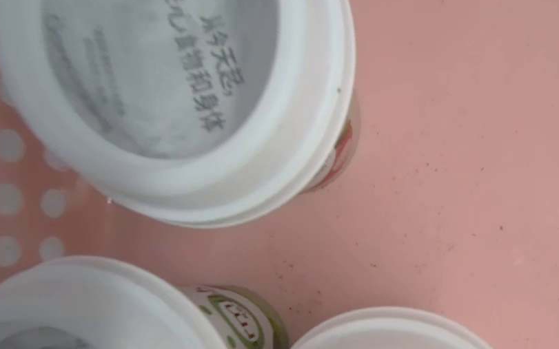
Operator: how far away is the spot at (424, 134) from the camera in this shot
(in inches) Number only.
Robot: 6.6
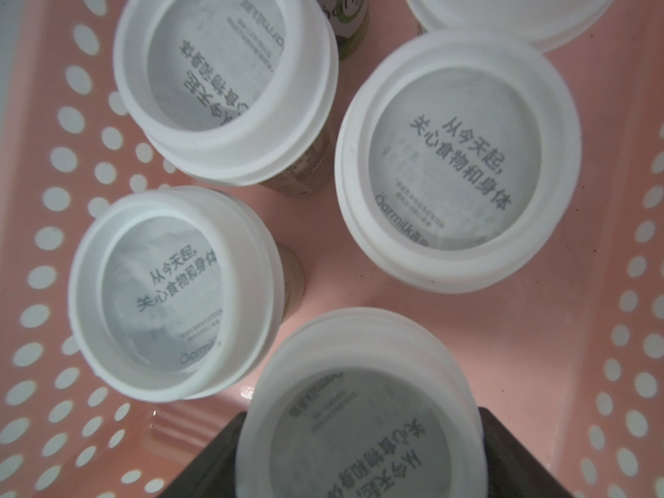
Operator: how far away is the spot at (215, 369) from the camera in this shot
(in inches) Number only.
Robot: 3.4
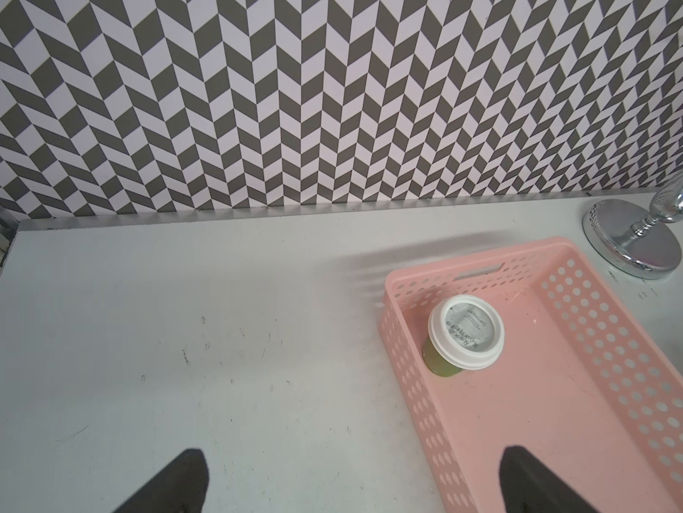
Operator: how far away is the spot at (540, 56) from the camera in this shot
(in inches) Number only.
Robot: 15.5
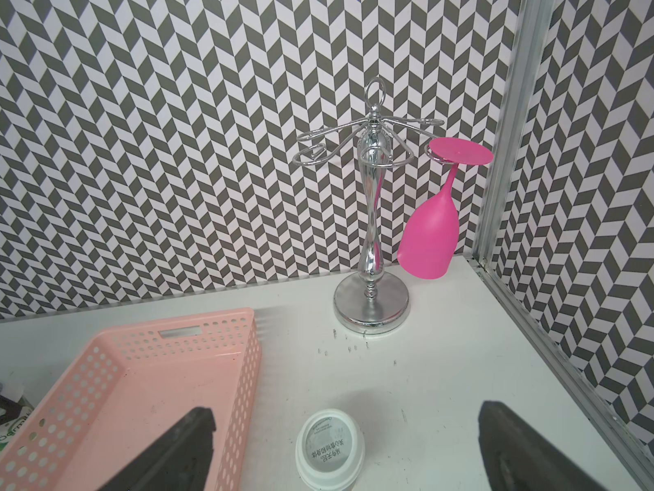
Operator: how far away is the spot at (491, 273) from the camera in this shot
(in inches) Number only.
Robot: 24.6
